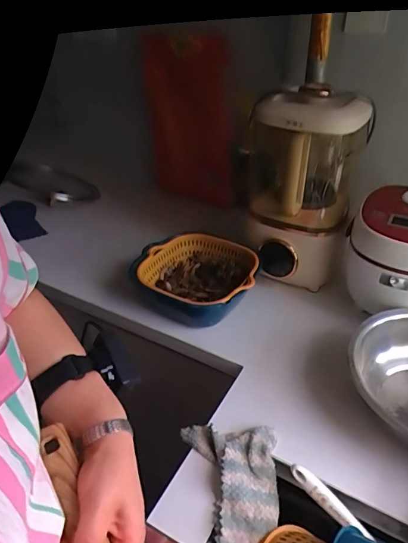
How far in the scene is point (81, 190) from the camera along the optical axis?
51.36 inches

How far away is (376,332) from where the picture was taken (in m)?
0.733

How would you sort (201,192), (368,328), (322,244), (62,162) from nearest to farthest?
(368,328), (322,244), (201,192), (62,162)

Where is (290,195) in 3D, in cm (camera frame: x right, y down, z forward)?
(17.7, -15.7, 83.8)

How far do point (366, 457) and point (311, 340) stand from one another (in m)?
0.228

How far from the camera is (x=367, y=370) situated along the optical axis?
26.98 inches

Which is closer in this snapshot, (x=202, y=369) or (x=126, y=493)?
(x=126, y=493)

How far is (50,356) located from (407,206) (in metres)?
0.649

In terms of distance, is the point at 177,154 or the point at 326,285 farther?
the point at 177,154

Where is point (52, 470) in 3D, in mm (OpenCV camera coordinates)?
(-136, 178, 367)

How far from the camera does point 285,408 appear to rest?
76.0 cm

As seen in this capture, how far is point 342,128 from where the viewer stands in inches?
26.69

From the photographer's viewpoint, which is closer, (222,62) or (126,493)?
(126,493)

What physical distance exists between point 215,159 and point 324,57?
1.245 feet

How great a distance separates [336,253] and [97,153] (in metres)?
0.988

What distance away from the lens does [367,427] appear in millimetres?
691

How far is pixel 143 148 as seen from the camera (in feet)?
4.402

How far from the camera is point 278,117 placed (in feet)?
2.309

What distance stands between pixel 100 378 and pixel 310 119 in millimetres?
512

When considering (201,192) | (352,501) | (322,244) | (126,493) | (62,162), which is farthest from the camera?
(62,162)

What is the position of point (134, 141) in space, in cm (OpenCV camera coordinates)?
(-23.5, -44.0, 137.0)

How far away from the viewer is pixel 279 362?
2.651 ft

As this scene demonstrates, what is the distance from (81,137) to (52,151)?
125 mm
